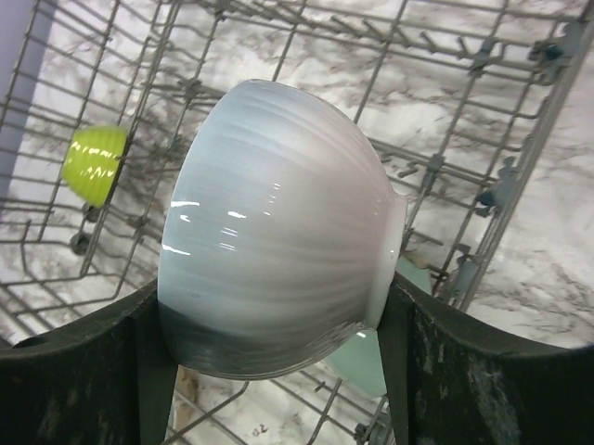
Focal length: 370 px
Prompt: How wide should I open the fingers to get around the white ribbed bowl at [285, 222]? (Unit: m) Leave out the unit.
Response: 0.071

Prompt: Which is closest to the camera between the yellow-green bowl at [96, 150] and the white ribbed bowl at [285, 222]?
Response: white ribbed bowl

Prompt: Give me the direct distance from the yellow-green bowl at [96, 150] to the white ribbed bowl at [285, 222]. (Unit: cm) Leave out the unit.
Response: 39.0

